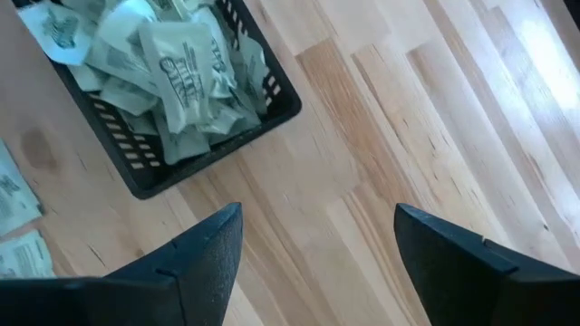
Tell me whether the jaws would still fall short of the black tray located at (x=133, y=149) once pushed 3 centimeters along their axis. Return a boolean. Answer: True
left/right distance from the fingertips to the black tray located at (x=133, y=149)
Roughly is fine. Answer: Left: 11 centimeters.
